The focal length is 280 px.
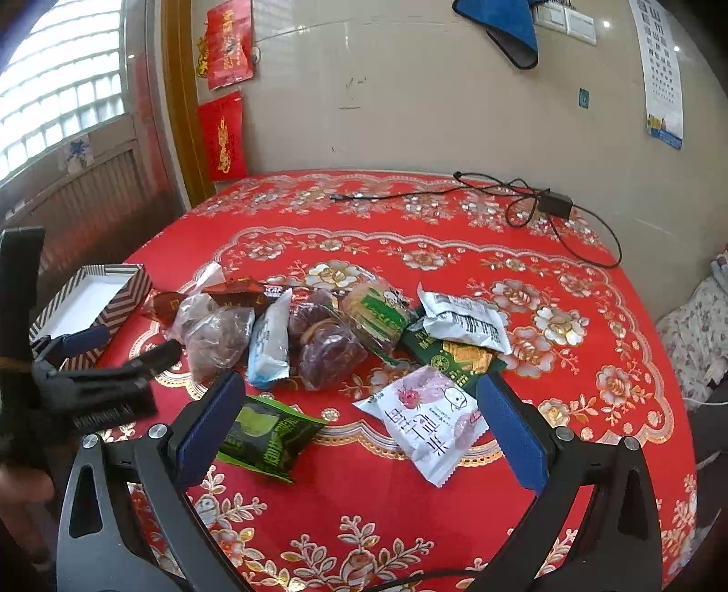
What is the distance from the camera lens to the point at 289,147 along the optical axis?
63.1cm

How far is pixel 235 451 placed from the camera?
135 millimetres

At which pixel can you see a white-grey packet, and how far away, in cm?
[464, 324], 20.2 cm

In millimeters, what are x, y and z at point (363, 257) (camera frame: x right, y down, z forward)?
(4, -47, 329)

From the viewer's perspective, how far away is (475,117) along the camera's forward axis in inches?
19.01

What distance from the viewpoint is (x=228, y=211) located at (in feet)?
1.584

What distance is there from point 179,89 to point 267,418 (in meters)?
0.866

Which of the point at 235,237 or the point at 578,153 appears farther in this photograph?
the point at 578,153

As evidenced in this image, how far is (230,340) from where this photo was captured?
20.1cm

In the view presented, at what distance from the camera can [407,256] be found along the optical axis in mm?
328

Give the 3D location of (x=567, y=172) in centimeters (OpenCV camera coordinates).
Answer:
(49.0, -29.8, 48.0)

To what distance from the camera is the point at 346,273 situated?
0.309 meters

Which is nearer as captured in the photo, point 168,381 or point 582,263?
point 168,381

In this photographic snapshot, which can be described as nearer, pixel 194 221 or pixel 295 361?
pixel 295 361

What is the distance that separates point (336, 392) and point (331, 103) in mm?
628

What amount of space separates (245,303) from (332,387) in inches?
3.77

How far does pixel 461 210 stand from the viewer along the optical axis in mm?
428

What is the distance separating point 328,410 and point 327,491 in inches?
2.32
